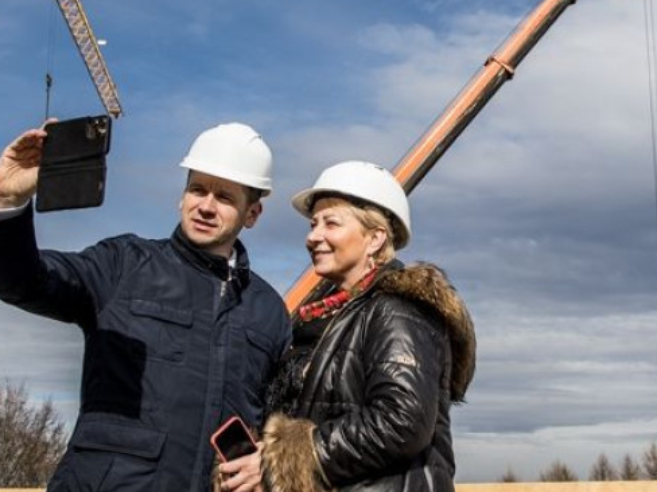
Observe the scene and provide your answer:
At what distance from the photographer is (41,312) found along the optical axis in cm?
260

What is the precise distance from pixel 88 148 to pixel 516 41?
1684cm

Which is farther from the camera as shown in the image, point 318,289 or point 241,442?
point 318,289

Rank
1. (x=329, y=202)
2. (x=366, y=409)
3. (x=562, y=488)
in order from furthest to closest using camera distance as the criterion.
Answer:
(x=562, y=488) → (x=329, y=202) → (x=366, y=409)

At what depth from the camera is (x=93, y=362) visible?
8.53 ft

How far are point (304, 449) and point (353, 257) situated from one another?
1.89 feet

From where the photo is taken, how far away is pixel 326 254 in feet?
8.75

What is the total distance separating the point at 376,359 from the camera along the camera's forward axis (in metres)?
2.30

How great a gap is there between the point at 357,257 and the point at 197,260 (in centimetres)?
42

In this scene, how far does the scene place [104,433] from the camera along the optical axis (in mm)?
2494

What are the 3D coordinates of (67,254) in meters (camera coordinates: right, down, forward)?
(-0.62, 0.02, 2.63)

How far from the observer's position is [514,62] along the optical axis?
18.4 m

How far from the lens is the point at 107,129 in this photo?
7.88ft

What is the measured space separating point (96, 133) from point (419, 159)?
15138 mm

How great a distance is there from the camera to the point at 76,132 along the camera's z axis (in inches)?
94.3

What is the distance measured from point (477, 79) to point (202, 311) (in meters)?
15.9

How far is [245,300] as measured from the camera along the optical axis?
2786 mm

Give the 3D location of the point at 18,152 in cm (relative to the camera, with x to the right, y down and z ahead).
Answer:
(-68, -21, 242)

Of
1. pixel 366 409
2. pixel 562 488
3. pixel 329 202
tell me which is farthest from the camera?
pixel 562 488

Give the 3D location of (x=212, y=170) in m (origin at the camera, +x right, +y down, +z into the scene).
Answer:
(-0.29, -0.20, 2.73)

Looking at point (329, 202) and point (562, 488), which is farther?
point (562, 488)

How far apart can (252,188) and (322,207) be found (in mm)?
231

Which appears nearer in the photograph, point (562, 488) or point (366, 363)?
point (366, 363)
